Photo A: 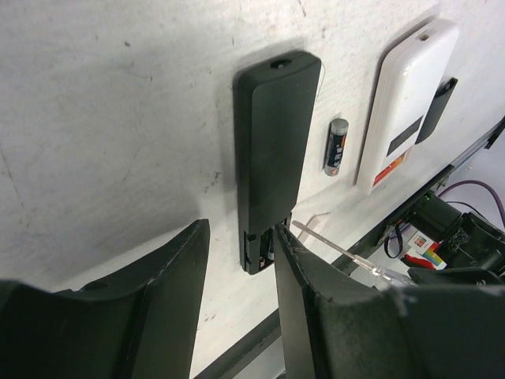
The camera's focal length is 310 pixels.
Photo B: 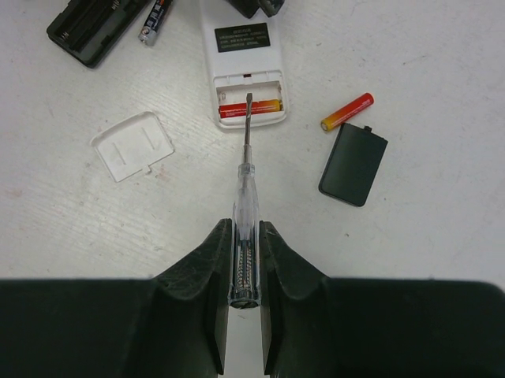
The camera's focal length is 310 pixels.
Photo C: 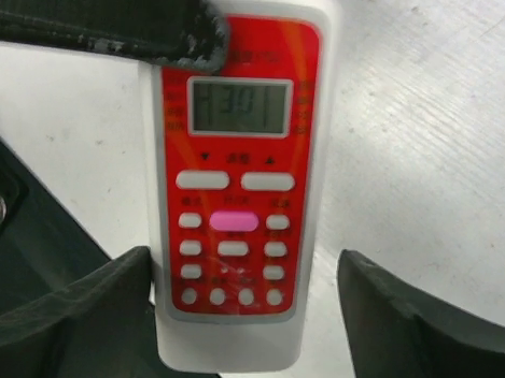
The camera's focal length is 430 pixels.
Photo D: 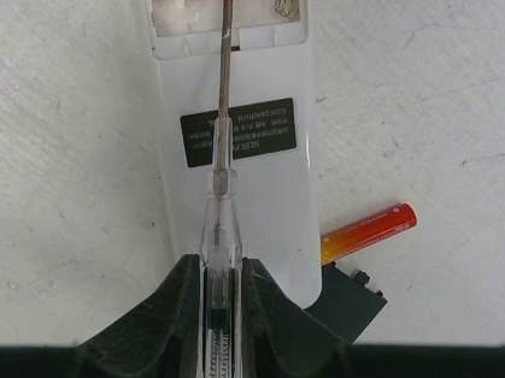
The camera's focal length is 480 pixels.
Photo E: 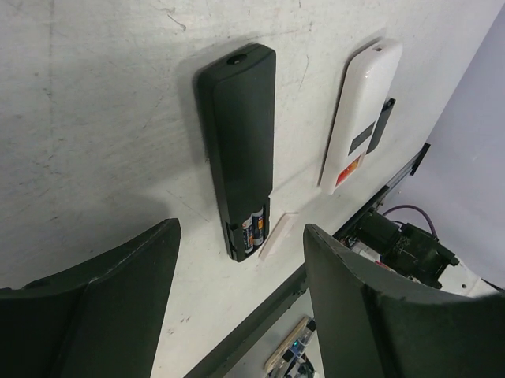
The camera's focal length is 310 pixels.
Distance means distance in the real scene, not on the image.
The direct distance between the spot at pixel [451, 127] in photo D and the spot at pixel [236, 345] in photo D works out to 0.127 m.
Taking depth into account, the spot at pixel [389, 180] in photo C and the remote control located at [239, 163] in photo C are 0.160 m apart.
